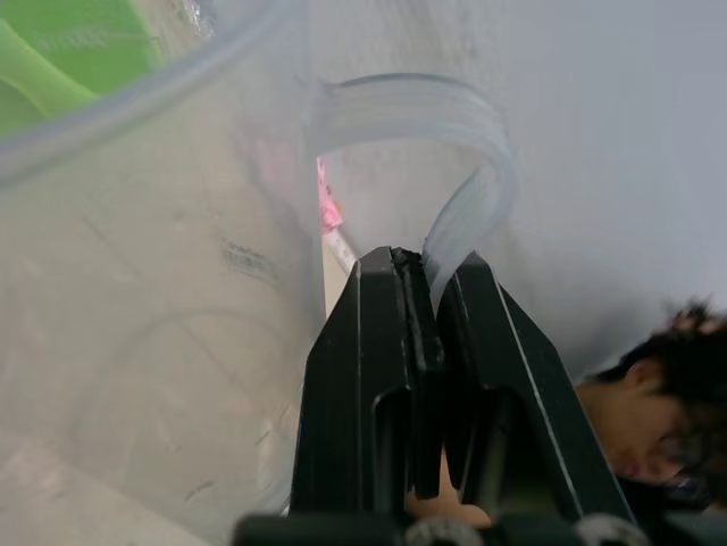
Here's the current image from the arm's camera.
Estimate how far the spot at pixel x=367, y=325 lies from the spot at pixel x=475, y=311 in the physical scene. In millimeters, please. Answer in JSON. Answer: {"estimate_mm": 16}
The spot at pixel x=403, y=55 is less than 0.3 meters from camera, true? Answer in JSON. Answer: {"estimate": false}
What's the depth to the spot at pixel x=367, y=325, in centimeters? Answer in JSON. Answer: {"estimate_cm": 6.3}
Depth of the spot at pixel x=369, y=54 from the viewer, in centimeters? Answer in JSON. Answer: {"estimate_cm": 55.9}
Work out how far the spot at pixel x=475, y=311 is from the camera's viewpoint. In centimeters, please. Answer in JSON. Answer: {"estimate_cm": 6.4}
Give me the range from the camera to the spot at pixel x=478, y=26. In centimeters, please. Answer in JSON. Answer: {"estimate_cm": 53.0}
